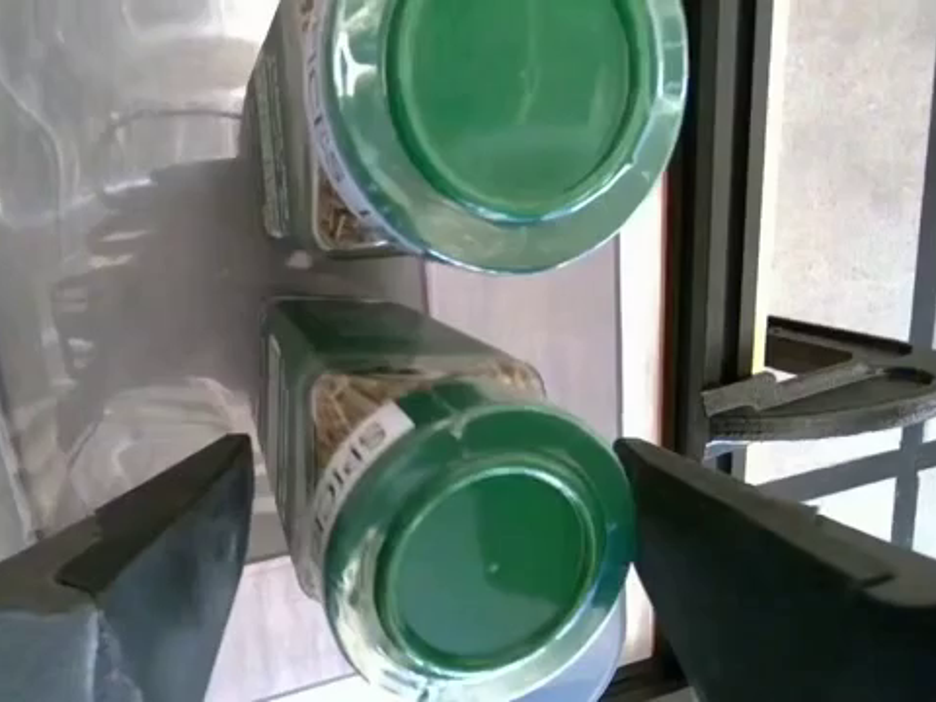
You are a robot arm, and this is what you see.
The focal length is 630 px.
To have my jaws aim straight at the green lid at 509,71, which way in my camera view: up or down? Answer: up
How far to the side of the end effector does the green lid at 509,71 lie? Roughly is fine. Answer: right by 4 millimeters
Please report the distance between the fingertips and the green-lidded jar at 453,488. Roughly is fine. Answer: 32 millimeters
